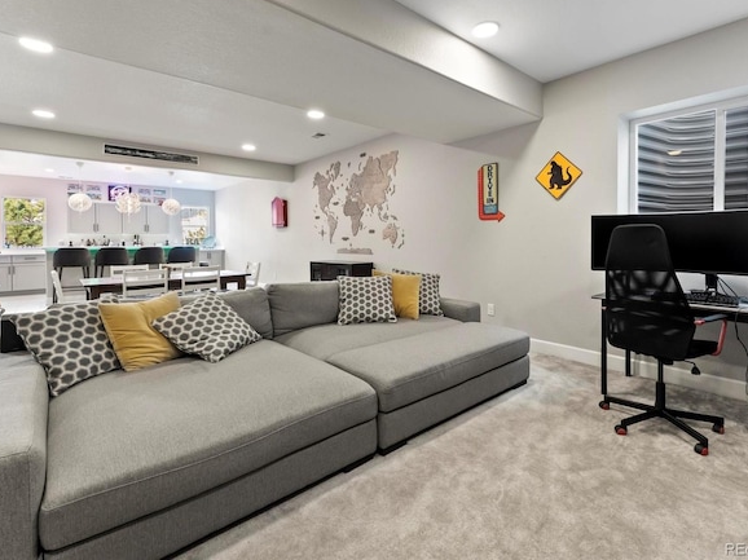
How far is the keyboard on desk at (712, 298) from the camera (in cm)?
240.6
